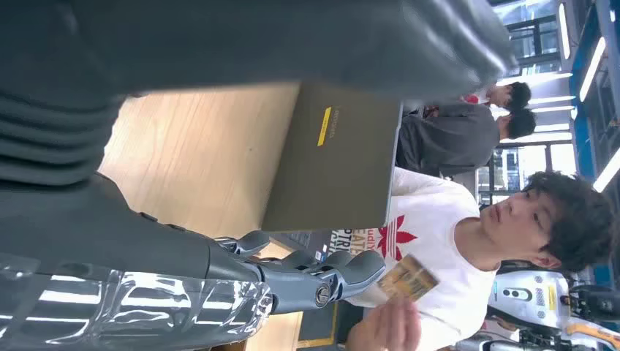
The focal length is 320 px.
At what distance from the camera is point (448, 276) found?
2.490ft

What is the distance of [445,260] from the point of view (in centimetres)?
77.2

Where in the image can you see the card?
(409, 278)

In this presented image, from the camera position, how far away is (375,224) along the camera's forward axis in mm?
359

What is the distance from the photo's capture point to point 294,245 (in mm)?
615
